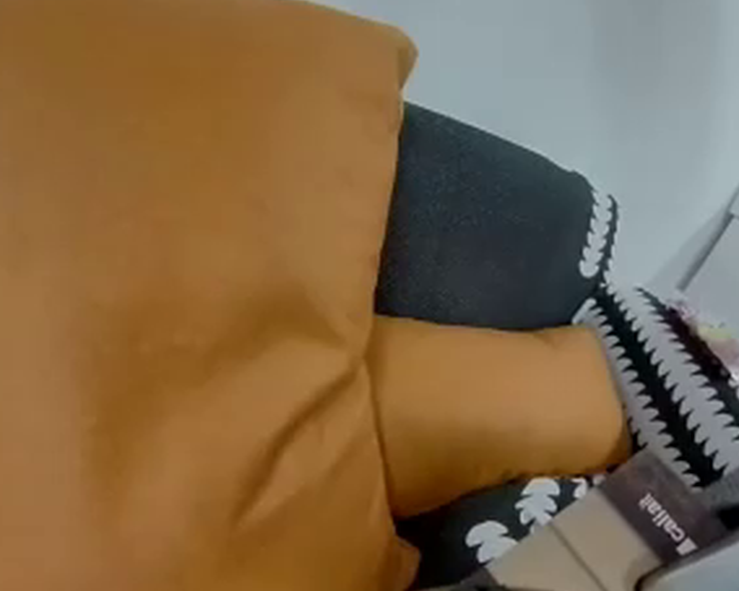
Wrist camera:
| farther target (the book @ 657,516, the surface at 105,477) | book @ 657,516 |
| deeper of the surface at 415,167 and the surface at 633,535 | surface at 415,167 |
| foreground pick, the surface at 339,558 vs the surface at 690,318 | surface at 339,558 |
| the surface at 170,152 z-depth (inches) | 6.3 |
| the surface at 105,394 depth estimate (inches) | 5.1 |
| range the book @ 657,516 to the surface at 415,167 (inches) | 12.5 |
